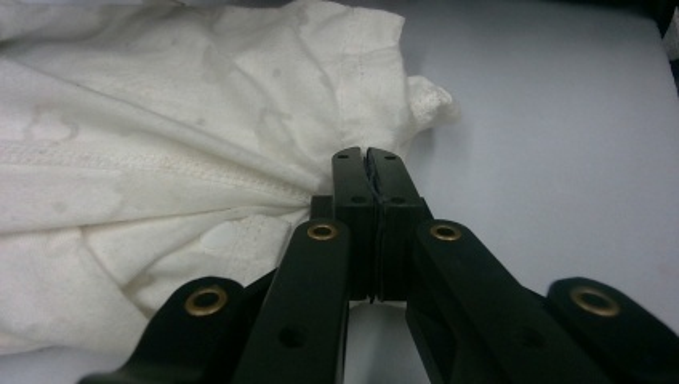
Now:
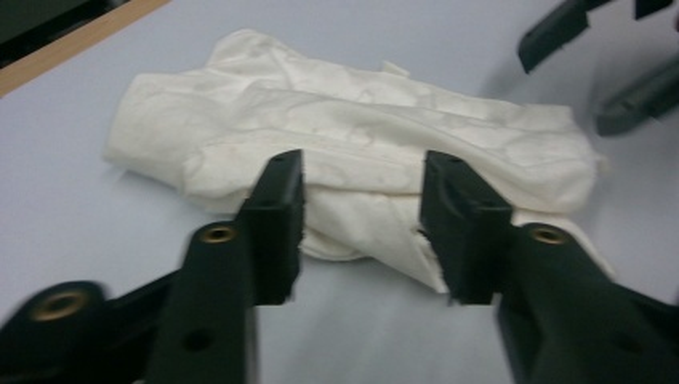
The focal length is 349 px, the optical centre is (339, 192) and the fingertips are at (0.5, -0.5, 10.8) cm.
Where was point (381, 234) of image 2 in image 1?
[67, 306]
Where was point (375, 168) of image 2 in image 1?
[52, 186]
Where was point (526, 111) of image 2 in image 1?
[346, 15]
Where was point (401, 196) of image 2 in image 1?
[111, 225]
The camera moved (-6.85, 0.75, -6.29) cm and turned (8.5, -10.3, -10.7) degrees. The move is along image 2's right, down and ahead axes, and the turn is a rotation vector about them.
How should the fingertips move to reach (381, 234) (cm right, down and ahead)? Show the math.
Match in image 1: (67, 306)
Lens distortion: small
Without the rotation = (67, 306) rotated by (-8.5, 10.3, 10.7) degrees = (127, 304)
Disparity in x = 127 − 381 = -254 px
Pixels from centre = 127 − 339 = -212 px
Depth = (focal length × move right − pixels from centre × move ahead) ÷ disparity = (349 × (-6.85) − (-212) × (-6.29)) ÷ (-254) = (-2390.65 − 1333.48) ÷ (-254) = -3724.13 ÷ (-254) = 14.7 cm
Right of the camera = (x − centre x) × depth ÷ focal length = (381 − 339) × 14.7 ÷ 349 = 1.8 cm
Down from the camera = (y − centre y) × depth ÷ focal length = (234 − 192) × 14.7 ÷ 349 = 1.8 cm
From the fingertips = (right, down, depth) − fingertips = (1.8, 1.8, 14.7) − (0.5, -0.5, 10.8) = (1.3, 2.3, 3.9) cm
Between the fingers? no
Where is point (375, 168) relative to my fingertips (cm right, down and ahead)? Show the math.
Match in image 1: (52, 186)
Lens distortion: small
Without the rotation = (52, 186) rotated by (-8.5, 10.3, 10.7) degrees = (145, 194)
Disparity in x = 145 − 375 = -230 px
Pixels from centre = 145 − 339 = -194 px
Depth = (focal length × move right − pixels from centre × move ahead) ÷ disparity = (349 × (-6.85) − (-194) × (-6.29)) ÷ (-230) = (-2390.65 − 1220.26) ÷ (-230) = -3610.91 ÷ (-230) = 15.7 cm
Right of the camera = (x − centre x) × depth ÷ focal length = (375 − 339) × 15.7 ÷ 349 = 1.6 cm
Down from the camera = (y − centre y) × depth ÷ focal length = (168 − 192) × 15.7 ÷ 349 = -1.1 cm
From the fingertips = (right, down, depth) − fingertips = (1.6, -1.1, 15.7) − (0.5, -0.5, 10.8) = (1.1, -0.6, 4.9) cm
Between the fingers? no
